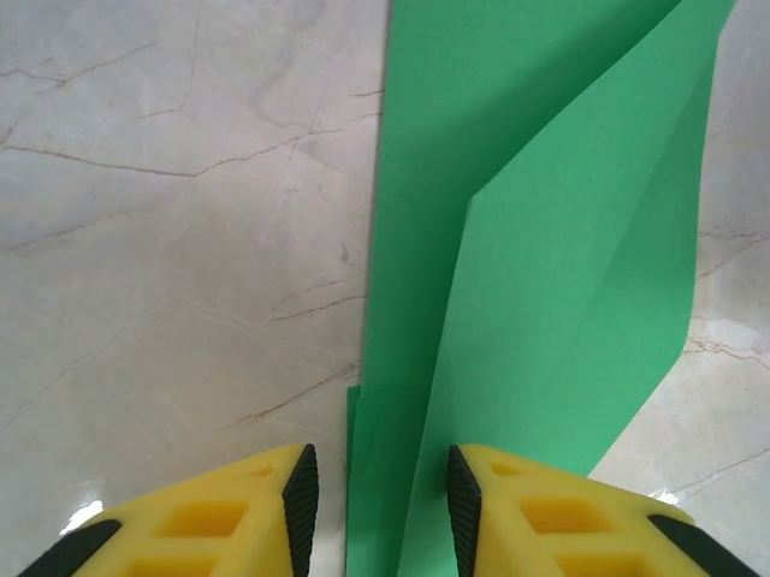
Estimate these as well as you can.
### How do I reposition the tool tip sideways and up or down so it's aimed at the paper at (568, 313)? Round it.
Right 4 cm, up 2 cm.

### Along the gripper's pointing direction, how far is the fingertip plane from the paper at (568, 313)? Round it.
Roughly 3 cm.

